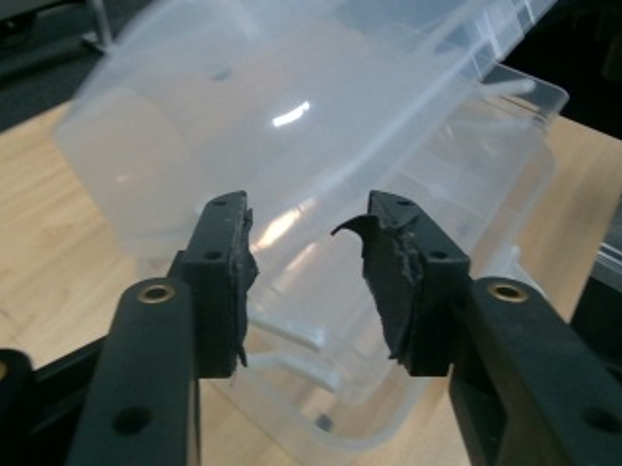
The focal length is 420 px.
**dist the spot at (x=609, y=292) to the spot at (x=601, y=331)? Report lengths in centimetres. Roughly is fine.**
8cm

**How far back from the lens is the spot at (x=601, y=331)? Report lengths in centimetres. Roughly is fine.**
45cm

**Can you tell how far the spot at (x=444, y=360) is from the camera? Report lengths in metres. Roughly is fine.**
0.09m

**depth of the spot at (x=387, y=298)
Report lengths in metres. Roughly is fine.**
0.10m

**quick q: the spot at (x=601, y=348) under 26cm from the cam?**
no

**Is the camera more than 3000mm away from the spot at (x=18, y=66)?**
no

